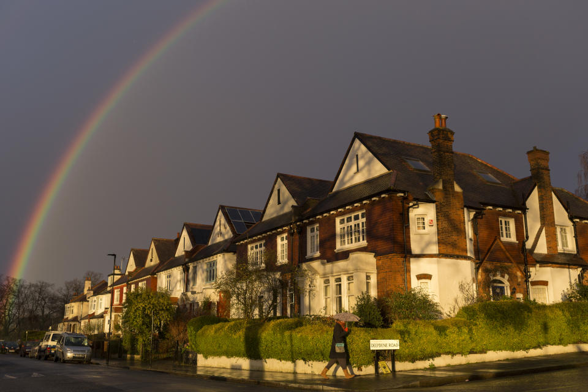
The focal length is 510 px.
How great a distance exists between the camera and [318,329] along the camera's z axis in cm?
1966

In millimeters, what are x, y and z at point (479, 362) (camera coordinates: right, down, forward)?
(7153, 6422, 19812)

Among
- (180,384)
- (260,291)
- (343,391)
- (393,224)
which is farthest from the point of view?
(260,291)

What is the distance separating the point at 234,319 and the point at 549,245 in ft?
64.3

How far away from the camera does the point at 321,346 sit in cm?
1925

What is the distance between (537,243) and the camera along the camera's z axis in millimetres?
31375

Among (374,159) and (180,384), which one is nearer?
(180,384)

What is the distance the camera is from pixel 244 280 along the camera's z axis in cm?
2922

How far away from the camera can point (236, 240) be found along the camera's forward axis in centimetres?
3988

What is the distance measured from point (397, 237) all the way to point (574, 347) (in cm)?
916

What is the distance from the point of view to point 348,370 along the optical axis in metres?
18.4

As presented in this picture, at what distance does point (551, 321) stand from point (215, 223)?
31.3 metres

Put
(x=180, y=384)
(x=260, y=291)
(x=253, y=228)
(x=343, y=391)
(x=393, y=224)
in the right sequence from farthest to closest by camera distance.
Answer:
(x=253, y=228) → (x=260, y=291) → (x=393, y=224) → (x=180, y=384) → (x=343, y=391)

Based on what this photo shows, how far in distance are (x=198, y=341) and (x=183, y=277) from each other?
921 inches

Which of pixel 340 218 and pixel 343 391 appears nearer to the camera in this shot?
pixel 343 391

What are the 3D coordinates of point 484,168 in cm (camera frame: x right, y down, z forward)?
(1344, -193, 3638)

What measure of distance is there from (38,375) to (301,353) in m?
11.4

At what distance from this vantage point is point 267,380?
697 inches

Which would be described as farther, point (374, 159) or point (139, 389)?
point (374, 159)

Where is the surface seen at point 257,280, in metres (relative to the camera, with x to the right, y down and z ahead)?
(-2.10, 4.86, 29.69)

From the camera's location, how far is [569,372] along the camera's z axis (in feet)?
53.6

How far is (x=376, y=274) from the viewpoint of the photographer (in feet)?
88.0

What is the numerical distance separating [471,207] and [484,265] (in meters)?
3.28
